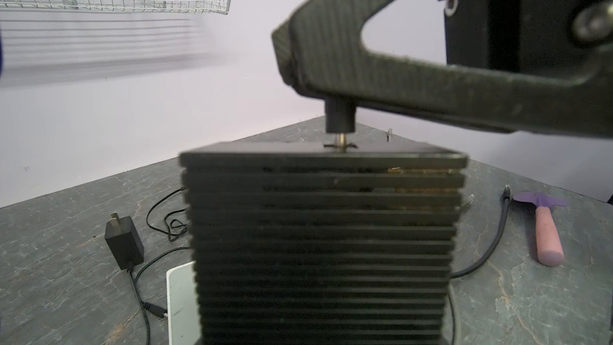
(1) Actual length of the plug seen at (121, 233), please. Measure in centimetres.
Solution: 6.6 centimetres
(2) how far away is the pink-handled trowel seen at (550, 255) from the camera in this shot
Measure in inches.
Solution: 12.7 inches
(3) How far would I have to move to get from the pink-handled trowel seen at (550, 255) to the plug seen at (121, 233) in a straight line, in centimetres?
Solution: 52.6 centimetres
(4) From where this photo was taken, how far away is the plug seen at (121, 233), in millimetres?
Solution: 299 millimetres
